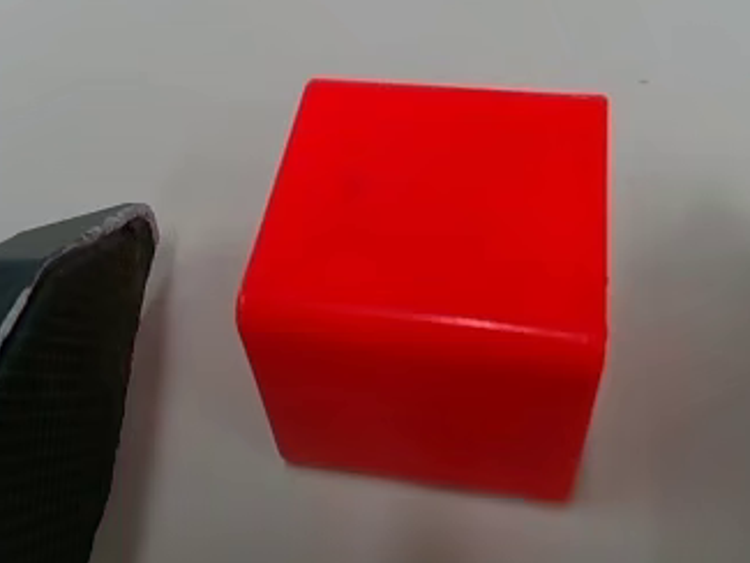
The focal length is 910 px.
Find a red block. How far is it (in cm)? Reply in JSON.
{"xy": [428, 282], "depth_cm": 7.5}
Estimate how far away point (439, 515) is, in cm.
9.0
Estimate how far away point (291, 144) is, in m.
0.085
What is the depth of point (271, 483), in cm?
9.3
